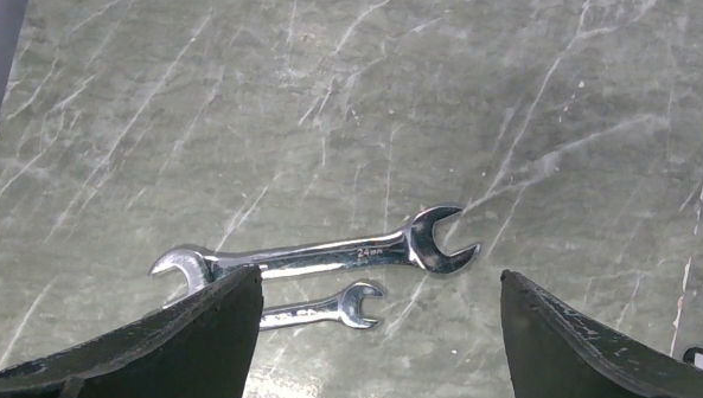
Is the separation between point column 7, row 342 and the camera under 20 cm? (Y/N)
N.
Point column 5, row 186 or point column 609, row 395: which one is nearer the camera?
Point column 609, row 395.
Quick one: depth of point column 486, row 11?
36.4 cm.
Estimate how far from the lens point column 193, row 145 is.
37.7 cm.
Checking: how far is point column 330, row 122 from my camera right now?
36.9 cm.
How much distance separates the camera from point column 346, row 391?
35.2 cm.
